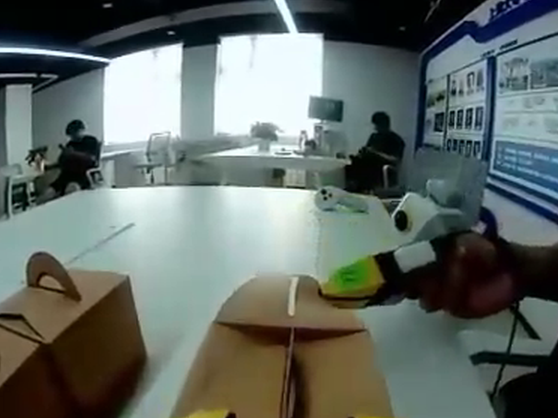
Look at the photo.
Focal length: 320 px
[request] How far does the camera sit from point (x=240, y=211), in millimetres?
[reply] Close to 736 mm.
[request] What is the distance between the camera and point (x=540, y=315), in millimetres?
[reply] I'd say 1183 mm.
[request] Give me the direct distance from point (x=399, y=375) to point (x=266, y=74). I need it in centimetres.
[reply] Somewhere around 445.5 cm.
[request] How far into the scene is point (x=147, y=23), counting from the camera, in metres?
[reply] 3.435 m from the camera.
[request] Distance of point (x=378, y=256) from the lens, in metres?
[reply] Its depth is about 0.232 m.
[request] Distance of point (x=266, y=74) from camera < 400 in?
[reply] yes
